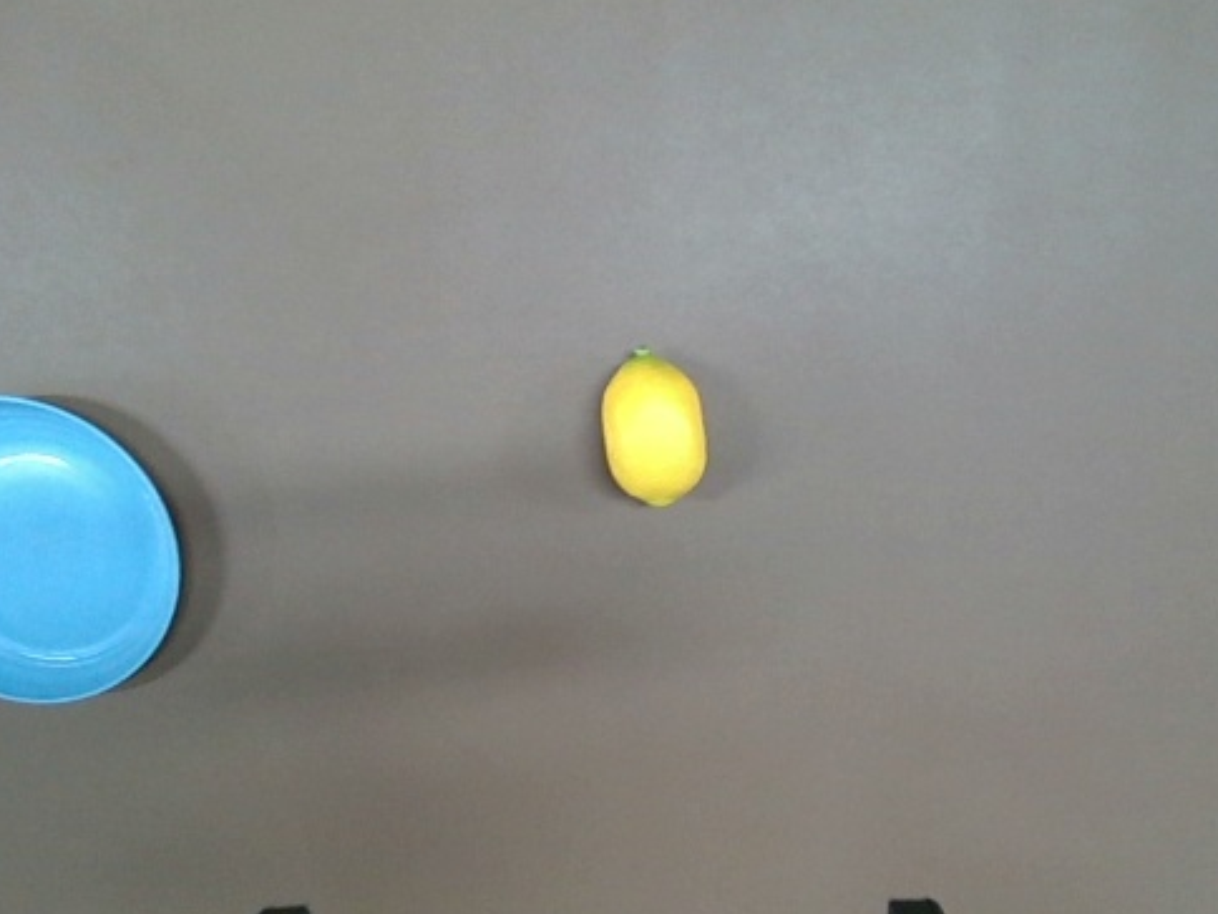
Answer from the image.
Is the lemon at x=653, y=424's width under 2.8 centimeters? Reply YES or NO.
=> NO
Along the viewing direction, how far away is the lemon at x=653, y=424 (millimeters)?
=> Somewhere near 550 millimeters.
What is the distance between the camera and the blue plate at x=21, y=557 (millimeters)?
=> Depth: 616 millimeters.
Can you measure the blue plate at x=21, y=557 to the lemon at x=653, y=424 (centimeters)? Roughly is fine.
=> My estimate is 42 centimeters.
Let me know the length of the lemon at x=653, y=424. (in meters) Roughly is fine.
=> It comes to about 0.09 meters.
